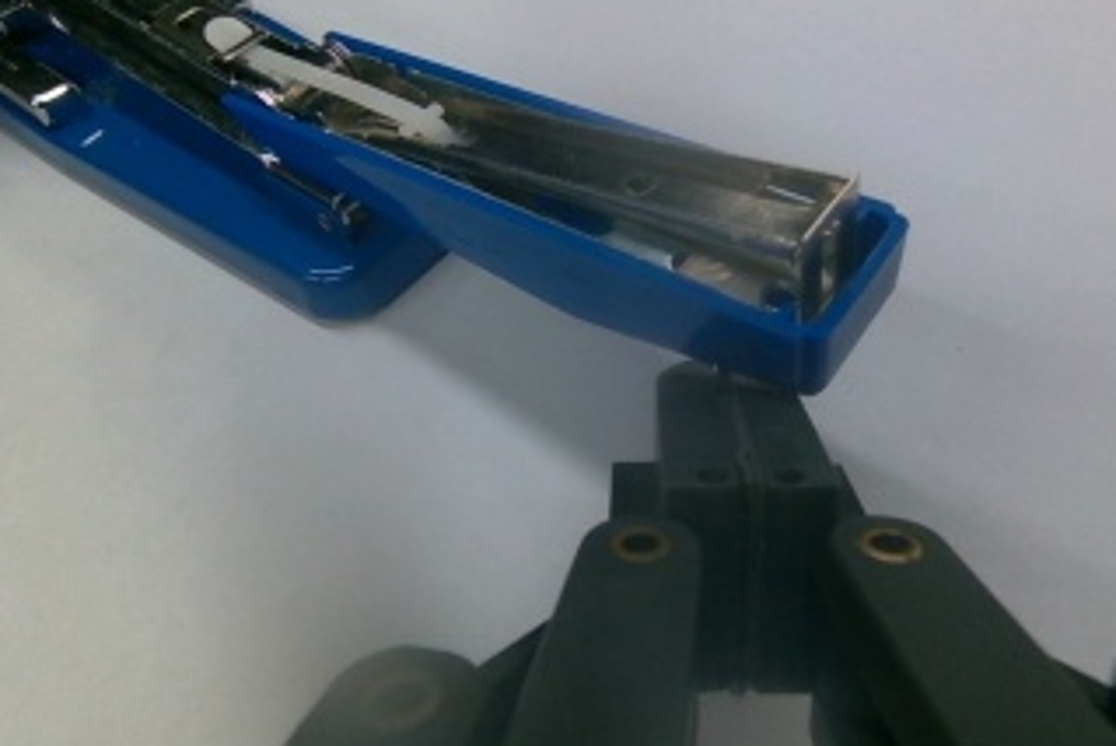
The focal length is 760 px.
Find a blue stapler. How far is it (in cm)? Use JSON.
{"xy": [334, 159], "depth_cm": 12.2}
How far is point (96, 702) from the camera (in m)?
0.105
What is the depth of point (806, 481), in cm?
7.6
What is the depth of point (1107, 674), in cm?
10.4
